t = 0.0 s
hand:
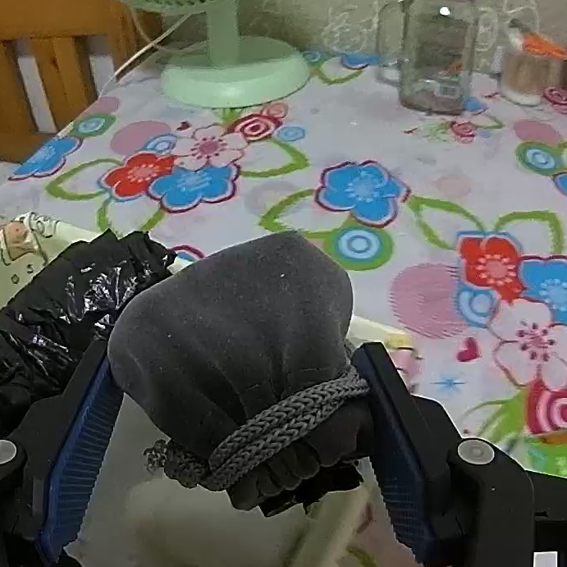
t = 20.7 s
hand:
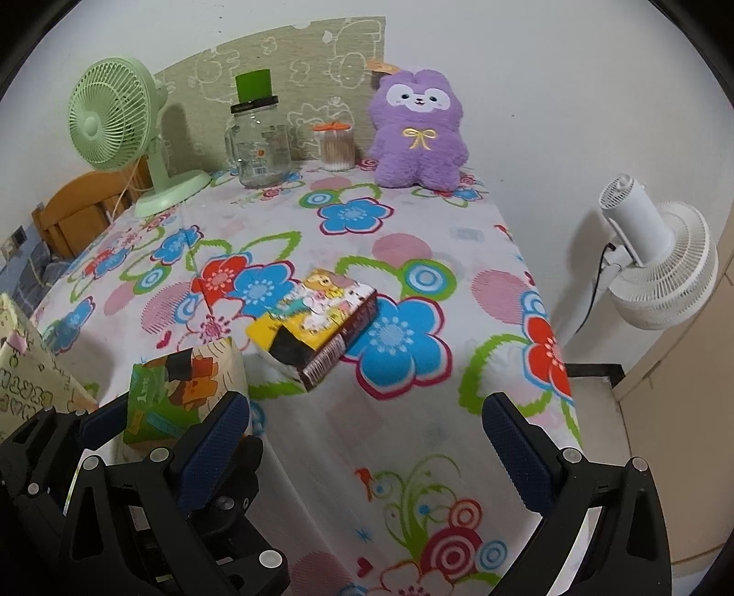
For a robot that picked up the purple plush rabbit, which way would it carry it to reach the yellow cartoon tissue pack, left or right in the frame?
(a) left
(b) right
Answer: a
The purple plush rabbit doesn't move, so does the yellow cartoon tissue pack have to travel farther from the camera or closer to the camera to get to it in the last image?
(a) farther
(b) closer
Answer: a
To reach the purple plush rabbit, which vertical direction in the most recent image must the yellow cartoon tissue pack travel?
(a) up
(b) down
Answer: a
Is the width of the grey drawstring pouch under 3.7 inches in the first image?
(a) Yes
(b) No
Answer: a
